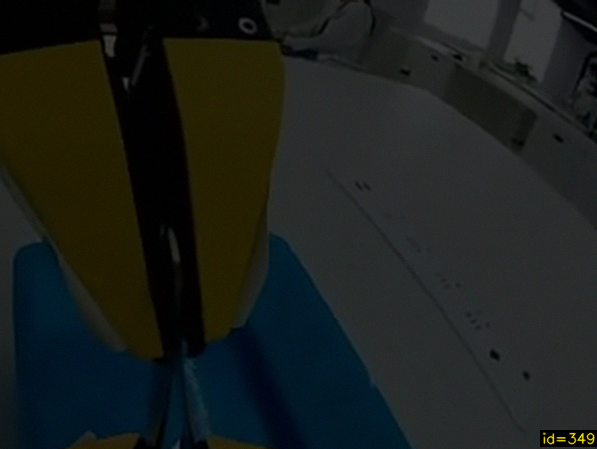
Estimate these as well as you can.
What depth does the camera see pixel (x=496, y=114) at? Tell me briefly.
Measured from the camera, pixel (x=496, y=114) is 2.792 m away.
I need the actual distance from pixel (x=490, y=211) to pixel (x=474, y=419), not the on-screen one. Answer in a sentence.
In the real scene, pixel (x=490, y=211) and pixel (x=474, y=419) are separated by 0.324 m, point to point.
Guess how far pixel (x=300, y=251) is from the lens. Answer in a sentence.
The estimated depth of pixel (x=300, y=251) from the camera is 0.291 m.
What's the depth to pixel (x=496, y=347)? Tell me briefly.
Pixel (x=496, y=347) has a depth from the camera of 0.283 m.
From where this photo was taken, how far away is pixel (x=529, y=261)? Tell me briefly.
The distance between the lens and pixel (x=529, y=261) is 0.421 m.
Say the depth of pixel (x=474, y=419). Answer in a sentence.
Relative to the camera, pixel (x=474, y=419) sits at a depth of 0.222 m.
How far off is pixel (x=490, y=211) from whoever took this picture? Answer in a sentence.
The distance between the camera and pixel (x=490, y=211) comes out to 0.491 m.
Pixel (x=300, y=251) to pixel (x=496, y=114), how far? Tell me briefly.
The distance from pixel (x=300, y=251) to pixel (x=496, y=114) is 3.008 m.
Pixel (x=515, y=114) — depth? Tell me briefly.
The picture puts pixel (x=515, y=114) at a depth of 2.793 m.
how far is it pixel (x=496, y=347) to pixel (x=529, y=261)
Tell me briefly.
distance from pixel (x=496, y=347) to pixel (x=529, y=261) is roughly 0.180 m
